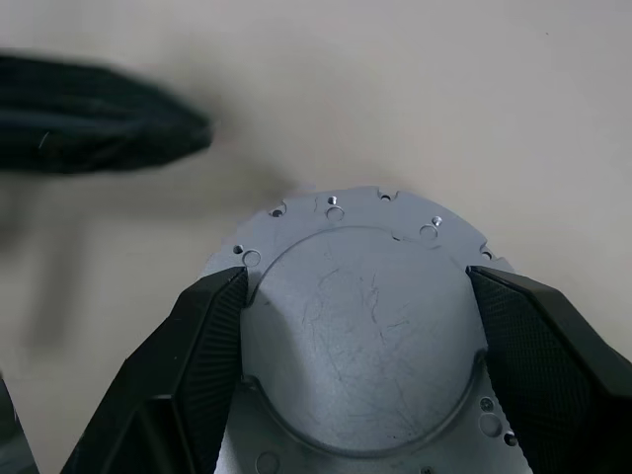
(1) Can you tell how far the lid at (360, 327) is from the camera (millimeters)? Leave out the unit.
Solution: 88
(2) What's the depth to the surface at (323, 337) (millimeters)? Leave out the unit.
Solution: 87
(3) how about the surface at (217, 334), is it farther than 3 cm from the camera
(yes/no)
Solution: yes
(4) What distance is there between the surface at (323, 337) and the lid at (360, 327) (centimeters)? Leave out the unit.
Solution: 0.9
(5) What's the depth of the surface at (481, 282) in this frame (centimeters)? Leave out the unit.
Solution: 9.0
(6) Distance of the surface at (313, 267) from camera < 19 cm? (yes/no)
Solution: yes
